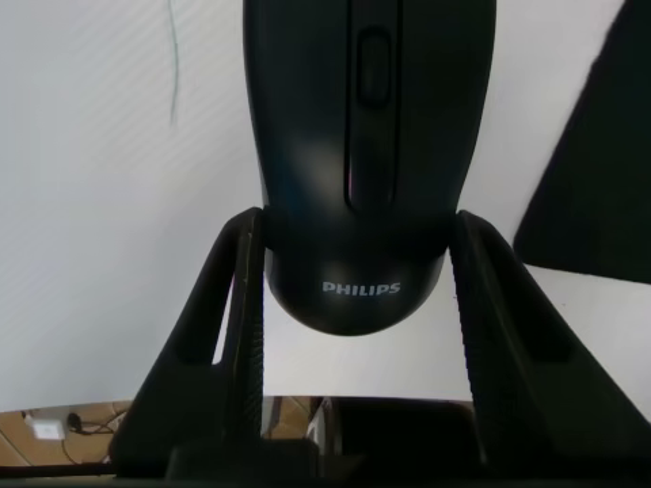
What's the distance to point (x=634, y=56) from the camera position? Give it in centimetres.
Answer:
21.5 centimetres
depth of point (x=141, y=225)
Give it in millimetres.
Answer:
241 millimetres
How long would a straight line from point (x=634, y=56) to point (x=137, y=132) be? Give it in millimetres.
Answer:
249 millimetres
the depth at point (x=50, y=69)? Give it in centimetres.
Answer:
20.2 centimetres
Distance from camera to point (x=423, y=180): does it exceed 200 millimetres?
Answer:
no
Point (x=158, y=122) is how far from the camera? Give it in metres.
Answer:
0.216 metres
